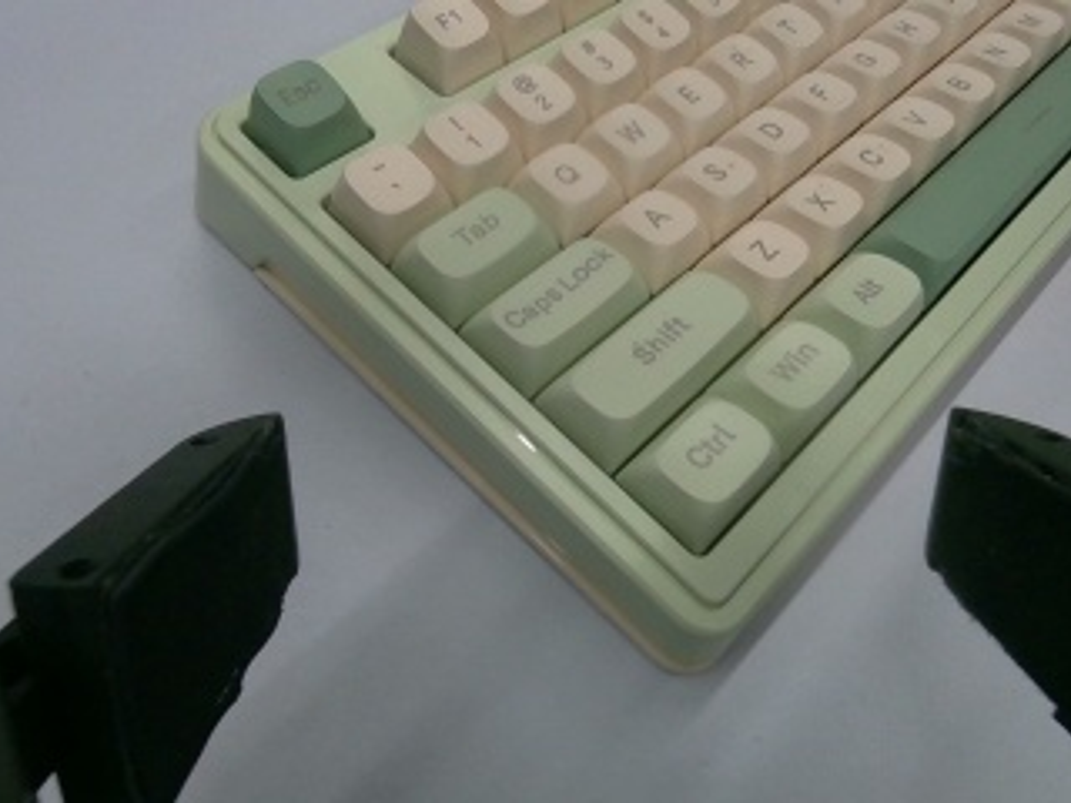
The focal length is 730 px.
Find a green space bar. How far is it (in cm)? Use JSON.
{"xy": [955, 209], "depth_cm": 14.6}
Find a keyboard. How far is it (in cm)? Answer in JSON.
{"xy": [661, 229], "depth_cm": 13.6}
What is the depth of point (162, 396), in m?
0.148
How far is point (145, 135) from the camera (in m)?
0.188
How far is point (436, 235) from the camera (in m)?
0.130
